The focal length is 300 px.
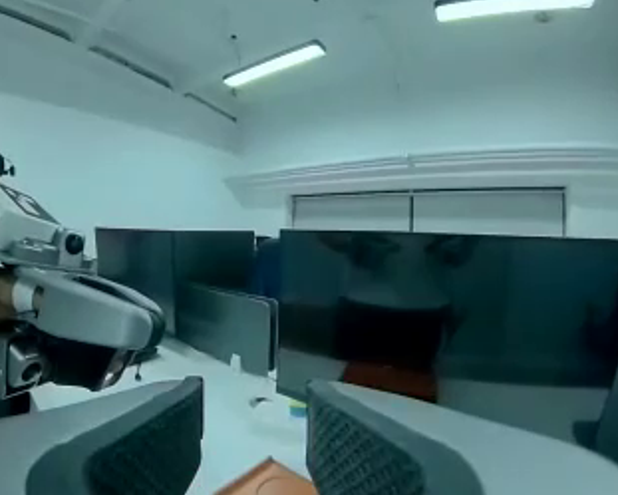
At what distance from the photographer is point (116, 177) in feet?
9.99

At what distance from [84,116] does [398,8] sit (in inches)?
138.94

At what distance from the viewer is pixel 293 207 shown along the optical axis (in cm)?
466.8

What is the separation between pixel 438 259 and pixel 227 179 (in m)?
4.49

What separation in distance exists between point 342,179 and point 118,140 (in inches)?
111.69

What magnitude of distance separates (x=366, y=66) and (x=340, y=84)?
0.45 meters

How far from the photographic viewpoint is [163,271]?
94.2 cm

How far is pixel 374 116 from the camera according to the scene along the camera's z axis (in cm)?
368.1

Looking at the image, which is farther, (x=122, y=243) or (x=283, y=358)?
(x=122, y=243)

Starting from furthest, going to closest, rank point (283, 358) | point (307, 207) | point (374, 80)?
point (307, 207)
point (374, 80)
point (283, 358)

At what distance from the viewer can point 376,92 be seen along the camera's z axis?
11.866ft

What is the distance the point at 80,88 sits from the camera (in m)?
2.59

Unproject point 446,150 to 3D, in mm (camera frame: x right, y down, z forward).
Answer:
(1441, -985, 2991)

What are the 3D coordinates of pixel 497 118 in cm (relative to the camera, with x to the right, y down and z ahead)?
(211.0, -136.8, 297.9)

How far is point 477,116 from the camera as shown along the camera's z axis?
308.0 centimetres

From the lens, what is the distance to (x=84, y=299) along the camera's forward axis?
0.492ft

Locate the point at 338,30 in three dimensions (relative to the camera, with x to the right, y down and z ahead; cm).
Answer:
(39.4, -229.0, 281.4)

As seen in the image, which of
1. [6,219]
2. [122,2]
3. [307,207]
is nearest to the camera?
[6,219]

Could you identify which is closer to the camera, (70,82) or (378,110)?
(70,82)

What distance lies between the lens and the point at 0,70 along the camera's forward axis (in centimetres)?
178.6

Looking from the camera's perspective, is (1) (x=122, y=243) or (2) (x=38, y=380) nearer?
(2) (x=38, y=380)

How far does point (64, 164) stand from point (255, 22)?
2612mm

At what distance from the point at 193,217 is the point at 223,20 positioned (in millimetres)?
2602
